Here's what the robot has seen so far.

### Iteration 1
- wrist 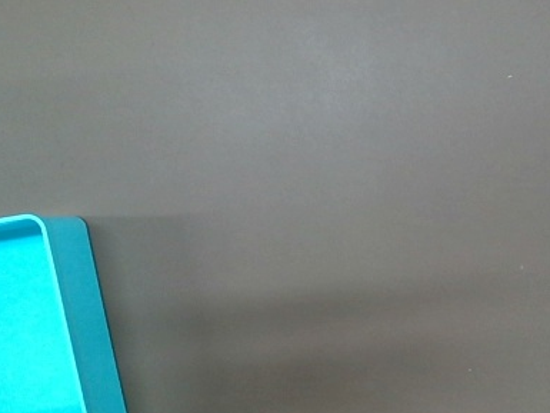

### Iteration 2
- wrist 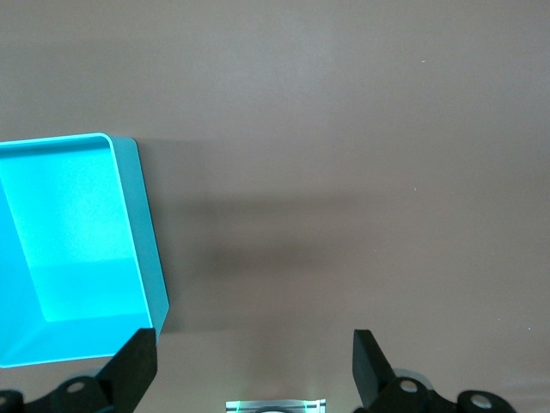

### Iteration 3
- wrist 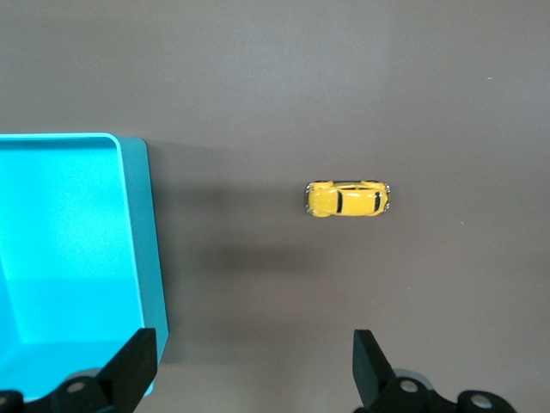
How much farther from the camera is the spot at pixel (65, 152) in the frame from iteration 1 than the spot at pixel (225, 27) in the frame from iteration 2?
0.106 meters


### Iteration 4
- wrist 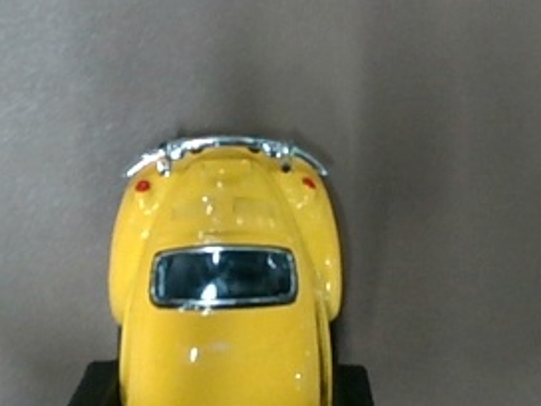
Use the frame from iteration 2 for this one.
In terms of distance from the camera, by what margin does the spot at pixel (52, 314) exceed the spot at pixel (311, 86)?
0.080 meters

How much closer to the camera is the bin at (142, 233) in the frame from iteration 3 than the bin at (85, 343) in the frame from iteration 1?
0.118 meters

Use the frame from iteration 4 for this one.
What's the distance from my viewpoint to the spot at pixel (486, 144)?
0.173 meters

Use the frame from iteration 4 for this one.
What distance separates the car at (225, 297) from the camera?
0.135 meters

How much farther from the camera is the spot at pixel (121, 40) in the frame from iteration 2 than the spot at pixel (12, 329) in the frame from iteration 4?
0.302 meters

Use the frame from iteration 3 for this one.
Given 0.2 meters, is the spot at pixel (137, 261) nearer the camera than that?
No

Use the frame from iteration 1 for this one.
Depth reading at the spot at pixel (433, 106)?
0.549 meters

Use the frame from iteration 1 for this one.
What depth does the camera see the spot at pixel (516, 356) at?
0.558 meters

